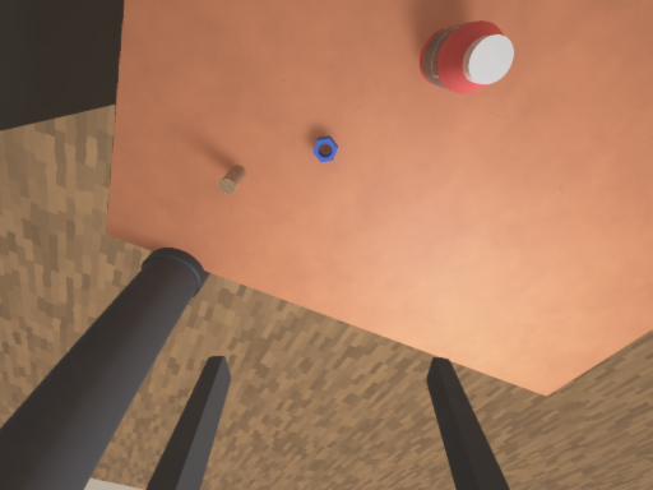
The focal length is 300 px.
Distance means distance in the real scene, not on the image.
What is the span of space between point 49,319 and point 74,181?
1.092m

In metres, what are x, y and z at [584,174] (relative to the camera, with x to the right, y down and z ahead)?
(0.313, -0.086, 0.365)

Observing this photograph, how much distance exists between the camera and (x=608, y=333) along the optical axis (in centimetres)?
50.8

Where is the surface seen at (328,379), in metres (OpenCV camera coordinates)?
(0.014, 0.952, 2.130)

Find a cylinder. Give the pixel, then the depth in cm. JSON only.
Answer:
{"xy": [232, 179], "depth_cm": 33.9}

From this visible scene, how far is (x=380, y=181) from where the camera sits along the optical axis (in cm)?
37.9

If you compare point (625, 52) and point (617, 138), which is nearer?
point (625, 52)

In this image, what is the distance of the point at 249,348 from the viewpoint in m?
1.982

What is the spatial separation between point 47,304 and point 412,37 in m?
2.411

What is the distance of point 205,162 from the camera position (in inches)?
14.74

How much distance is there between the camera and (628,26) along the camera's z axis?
28.7cm

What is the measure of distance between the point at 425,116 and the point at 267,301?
5.106ft

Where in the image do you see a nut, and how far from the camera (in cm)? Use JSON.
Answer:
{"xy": [320, 155], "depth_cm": 35.4}

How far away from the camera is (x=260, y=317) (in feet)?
5.964

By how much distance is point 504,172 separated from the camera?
36.7cm

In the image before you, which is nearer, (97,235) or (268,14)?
(268,14)

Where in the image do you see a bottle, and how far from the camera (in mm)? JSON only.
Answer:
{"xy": [466, 56], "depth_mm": 219}

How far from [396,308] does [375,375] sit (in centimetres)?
179.7

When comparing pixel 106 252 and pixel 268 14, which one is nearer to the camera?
pixel 268 14

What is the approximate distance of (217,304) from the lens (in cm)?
177.4
